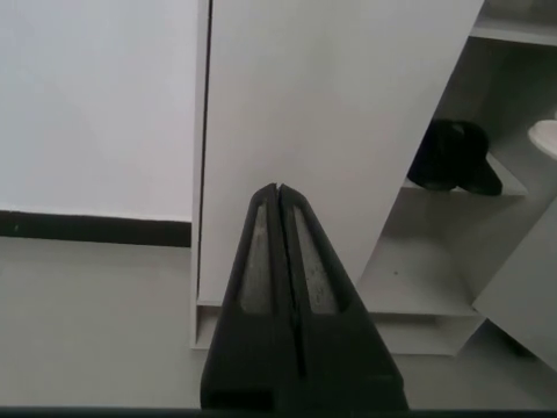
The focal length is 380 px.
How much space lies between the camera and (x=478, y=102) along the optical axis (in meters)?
0.672

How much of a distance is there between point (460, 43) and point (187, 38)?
372 mm

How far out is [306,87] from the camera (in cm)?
35.0

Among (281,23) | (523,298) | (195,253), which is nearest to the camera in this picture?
(281,23)

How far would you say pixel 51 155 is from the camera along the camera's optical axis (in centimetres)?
63.4

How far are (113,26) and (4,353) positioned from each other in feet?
1.750

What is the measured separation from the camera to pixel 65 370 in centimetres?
56.1

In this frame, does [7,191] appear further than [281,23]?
Yes

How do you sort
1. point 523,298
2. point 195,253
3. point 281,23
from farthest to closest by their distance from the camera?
1. point 523,298
2. point 195,253
3. point 281,23

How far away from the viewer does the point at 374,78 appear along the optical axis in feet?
1.170

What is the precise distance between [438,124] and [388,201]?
24.5cm

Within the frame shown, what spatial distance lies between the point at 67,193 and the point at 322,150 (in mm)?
527

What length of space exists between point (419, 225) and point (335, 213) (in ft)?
1.225

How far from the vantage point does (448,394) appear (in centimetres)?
66.2

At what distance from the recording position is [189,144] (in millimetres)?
653

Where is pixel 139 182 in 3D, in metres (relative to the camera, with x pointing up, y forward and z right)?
(0.049, 0.688, -0.258)

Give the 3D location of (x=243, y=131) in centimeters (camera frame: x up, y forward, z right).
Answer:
(7.4, 36.5, -3.5)

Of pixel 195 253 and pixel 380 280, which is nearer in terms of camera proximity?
pixel 195 253

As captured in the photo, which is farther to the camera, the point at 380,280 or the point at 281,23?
the point at 380,280

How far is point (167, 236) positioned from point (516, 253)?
0.592 meters

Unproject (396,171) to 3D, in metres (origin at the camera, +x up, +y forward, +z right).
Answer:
(0.042, 0.431, 0.129)

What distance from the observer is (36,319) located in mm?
612

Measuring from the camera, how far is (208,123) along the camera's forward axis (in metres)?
0.352
